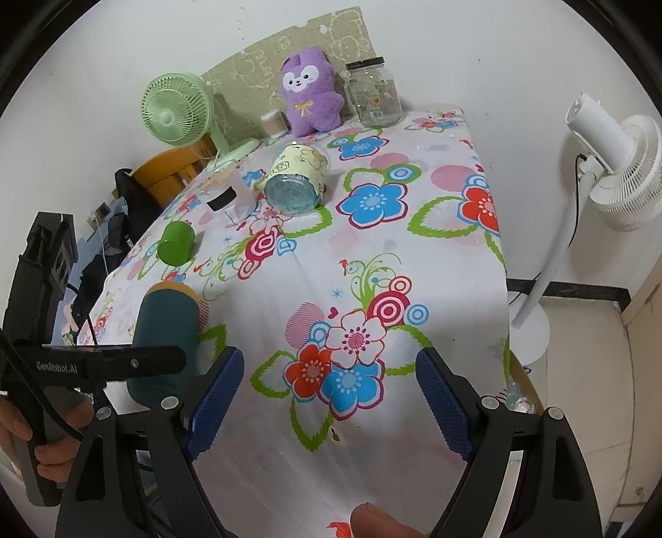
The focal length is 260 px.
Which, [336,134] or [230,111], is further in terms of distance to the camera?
[230,111]

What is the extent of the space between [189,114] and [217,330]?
0.531 m

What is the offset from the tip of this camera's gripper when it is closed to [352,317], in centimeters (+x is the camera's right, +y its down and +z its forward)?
(1.5, -1.1, 5.4)

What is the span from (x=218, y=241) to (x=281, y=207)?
0.108m

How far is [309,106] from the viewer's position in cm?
45.4

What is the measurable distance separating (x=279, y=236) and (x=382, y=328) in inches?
6.35

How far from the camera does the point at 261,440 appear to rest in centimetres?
14.3

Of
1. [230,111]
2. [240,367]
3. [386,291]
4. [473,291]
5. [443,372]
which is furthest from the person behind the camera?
[230,111]

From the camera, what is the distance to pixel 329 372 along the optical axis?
0.529ft

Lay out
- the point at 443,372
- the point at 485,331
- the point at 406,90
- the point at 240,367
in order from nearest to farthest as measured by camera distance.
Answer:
the point at 443,372 → the point at 240,367 → the point at 485,331 → the point at 406,90

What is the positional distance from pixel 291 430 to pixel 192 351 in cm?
11.1

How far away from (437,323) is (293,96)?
54.7 centimetres

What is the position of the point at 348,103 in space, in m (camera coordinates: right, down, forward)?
(0.045, -0.425, 0.497)

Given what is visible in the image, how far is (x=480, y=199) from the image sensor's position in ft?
0.713

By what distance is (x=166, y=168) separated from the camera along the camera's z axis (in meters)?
0.809

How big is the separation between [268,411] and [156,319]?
0.398ft

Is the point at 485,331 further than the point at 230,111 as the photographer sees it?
No

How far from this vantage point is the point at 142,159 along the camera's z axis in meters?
0.834

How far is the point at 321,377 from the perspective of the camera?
0.161 meters

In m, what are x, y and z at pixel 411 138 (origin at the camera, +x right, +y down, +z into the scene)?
(0.133, -0.230, 0.348)

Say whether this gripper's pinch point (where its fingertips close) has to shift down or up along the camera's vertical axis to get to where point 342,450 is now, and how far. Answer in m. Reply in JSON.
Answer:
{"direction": "down", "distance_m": 0.062}

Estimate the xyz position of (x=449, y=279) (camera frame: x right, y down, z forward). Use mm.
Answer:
(89, -2, 175)

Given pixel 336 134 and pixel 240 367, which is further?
pixel 336 134

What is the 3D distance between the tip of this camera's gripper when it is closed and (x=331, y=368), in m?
0.040

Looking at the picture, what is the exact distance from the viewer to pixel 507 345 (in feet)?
0.429

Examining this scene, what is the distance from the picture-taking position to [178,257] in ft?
1.042

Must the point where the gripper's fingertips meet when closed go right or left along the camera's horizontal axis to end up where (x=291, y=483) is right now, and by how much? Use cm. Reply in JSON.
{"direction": "left", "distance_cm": 2.4}
